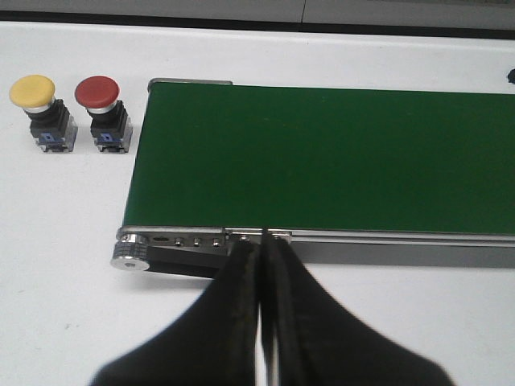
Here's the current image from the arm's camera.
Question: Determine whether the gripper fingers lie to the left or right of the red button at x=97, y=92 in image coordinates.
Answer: right

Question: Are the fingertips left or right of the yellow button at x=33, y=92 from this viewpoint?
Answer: right

